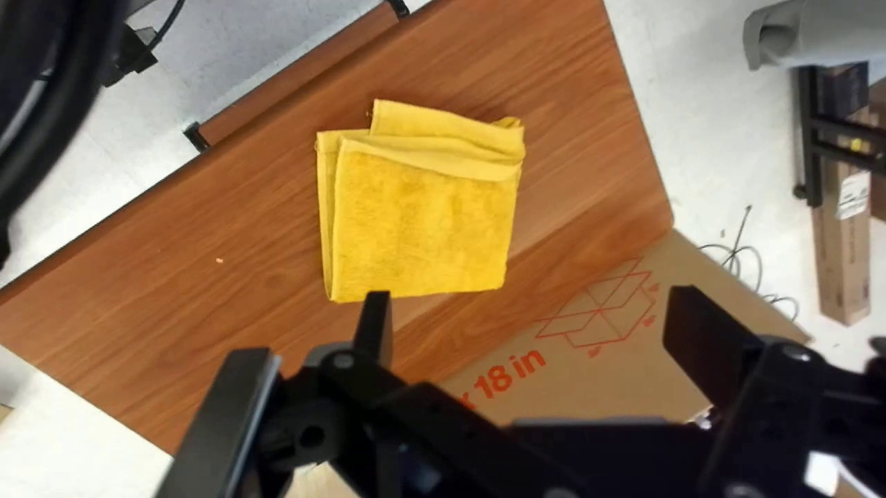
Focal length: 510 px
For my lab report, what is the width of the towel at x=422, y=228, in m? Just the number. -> 0.182
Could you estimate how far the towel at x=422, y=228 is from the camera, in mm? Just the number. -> 477
